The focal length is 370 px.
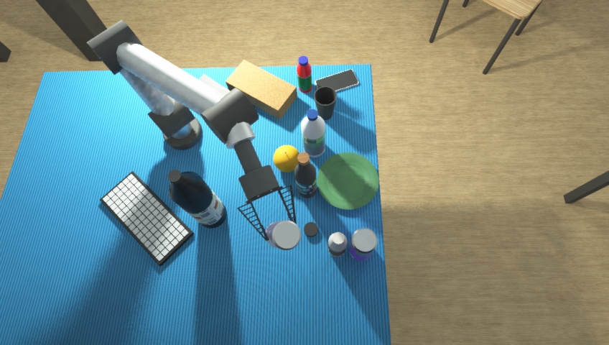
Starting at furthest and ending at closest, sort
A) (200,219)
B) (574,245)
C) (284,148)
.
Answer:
(574,245) > (284,148) > (200,219)

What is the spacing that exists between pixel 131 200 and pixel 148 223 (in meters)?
0.097

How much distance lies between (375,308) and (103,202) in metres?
0.873

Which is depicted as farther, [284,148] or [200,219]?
[284,148]

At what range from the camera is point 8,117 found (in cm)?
227.8

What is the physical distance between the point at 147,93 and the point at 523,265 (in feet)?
5.922

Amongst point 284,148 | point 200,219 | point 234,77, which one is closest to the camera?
point 200,219

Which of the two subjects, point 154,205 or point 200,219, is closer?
point 200,219

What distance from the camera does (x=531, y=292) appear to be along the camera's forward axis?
1745 millimetres

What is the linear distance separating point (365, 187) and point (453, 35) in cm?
169.9

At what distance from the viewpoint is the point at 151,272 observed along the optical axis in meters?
1.068

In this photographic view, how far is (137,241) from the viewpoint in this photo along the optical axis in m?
1.093

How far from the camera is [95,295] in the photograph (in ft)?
3.452

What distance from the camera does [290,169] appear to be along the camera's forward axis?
44.19 inches

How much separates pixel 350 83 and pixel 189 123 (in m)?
0.553

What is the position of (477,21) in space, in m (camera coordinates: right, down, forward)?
(1.114, -0.971, 2.381)

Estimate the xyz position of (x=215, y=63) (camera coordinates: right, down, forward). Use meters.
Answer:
(-0.569, -0.692, 2.357)

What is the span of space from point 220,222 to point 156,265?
0.719 ft

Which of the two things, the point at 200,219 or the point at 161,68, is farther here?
the point at 200,219

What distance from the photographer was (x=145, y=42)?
2.455 meters

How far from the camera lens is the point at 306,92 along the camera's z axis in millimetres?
1275

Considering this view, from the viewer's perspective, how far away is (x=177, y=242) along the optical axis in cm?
108.1

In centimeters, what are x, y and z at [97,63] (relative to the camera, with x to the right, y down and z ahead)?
(-134.5, -70.6, 240.5)
